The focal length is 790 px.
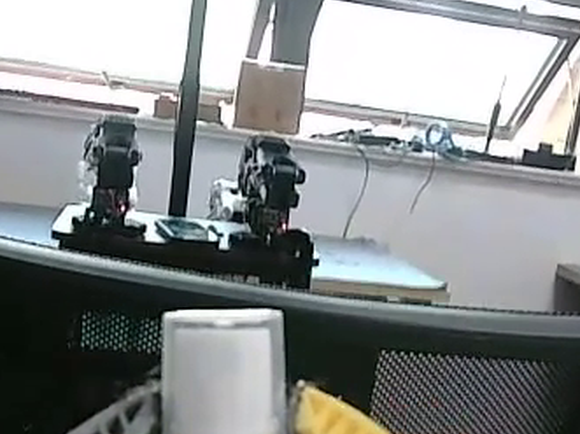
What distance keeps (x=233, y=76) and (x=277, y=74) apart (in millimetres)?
135

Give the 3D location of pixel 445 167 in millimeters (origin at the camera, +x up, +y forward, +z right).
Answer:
(136, 2219, 425)

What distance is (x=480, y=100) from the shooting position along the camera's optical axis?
2.346 meters

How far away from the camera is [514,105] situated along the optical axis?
2353 mm

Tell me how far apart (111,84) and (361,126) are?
0.713 meters

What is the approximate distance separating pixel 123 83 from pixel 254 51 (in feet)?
1.214

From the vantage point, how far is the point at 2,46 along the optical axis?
209.3cm

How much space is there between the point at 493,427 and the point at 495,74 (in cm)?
192.2

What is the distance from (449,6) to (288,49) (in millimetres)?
465

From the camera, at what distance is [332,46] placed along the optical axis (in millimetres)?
2246

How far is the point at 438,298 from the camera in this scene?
166.9cm

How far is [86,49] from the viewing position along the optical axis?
2.128 metres

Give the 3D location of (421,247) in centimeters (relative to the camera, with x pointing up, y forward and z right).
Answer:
(-8.6, 224.0, 36.3)

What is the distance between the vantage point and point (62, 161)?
203.3 centimetres

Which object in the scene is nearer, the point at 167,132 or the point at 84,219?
the point at 84,219

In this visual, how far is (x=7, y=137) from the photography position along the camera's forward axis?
2000mm

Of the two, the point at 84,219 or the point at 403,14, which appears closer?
the point at 84,219

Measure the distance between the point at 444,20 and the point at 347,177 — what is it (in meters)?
0.525

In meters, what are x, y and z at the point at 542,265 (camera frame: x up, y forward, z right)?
(-0.137, 2.308, 0.710)

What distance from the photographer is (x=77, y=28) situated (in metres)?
2.114
